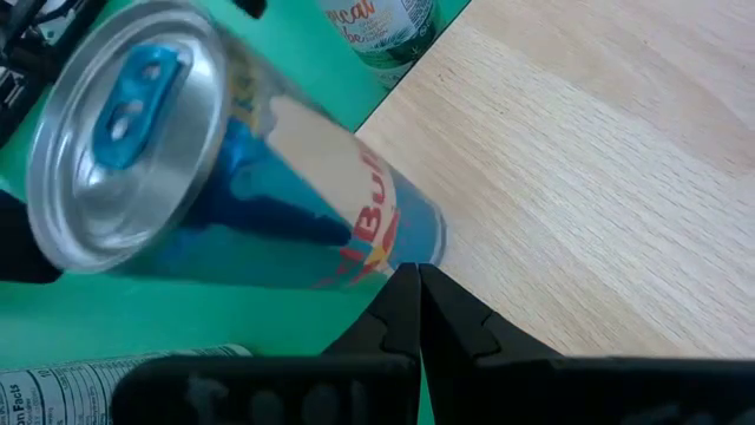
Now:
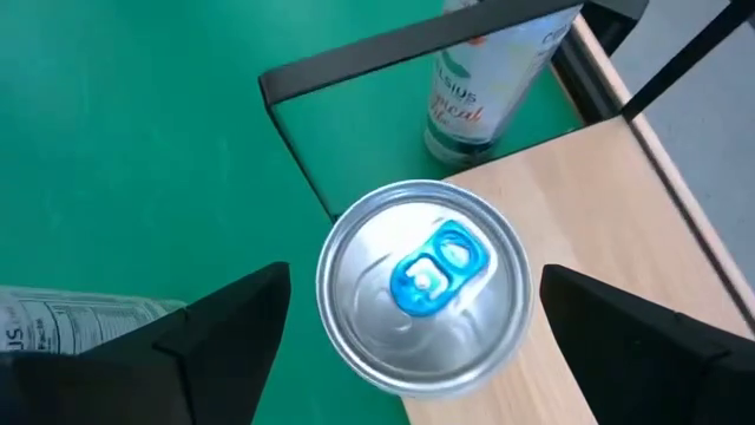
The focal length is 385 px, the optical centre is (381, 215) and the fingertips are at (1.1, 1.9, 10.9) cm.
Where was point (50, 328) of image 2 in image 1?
[28, 390]
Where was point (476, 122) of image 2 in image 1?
[374, 13]
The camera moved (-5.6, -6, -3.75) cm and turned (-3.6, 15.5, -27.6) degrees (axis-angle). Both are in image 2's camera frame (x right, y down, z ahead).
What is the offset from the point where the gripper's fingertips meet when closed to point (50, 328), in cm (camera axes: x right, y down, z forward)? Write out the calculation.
In image 1: (28, 390)
Lens distortion: small
Corrected for the turn = (28, 390) rotated by (3.6, -15.5, 27.6) degrees = (-287, 143)
Disparity in x = -287 - 50 = -337 px
Pixels from centre = -287 - 381 = -668 px
Depth = (focal length × move right - pixels from centre × move ahead) / disparity = (385 × (-5.6) - (-668) × (-3.75)) / (-337) = (-2156 - 2505) / (-337) = -4661 / (-337) = 13.8 cm
Right of the camera ≈ -12.1 cm
Down from the camera ≈ 4.1 cm
Offset = (right, down, depth) - fingertips = (-12.1, 4.1, 13.8) - (1.1, 1.9, 10.9) = (-13.2, 2.2, 2.9) cm
Is that point where the fingertips would close? no
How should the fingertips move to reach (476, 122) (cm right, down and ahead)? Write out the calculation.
In image 1: (374, 13)
Lens distortion: small
Corrected for the turn = (374, 13) rotated by (3.6, -15.5, 27.6) degrees = (376, -24)
Disparity in y = -24 - 122 = -146 px
Pixels from centre = -24 - 215 = -239 px
Depth = (focal length × move down - pixels from centre × move ahead) / disparity = (385 × (-6) - (-239) × (-3.75)) / (-146) = (-2310 - 896.25) / (-146) = -3206.25 / (-146) = 22.0 cm
Right of the camera = (x - centre x) × depth / focal length = (476 - 381) × 22.0 / 385 = 5.4 cm
Down from the camera = (y - centre y) × depth / focal length = (122 - 215) × 22.0 / 385 = -5.3 cm
Offset = (right, down, depth) - fingertips = (5.4, -5.3, 22.0) - (1.1, 1.9, 10.9) = (4.3, -7.2, 11.1) cm
Is that point where the fingertips would close? no
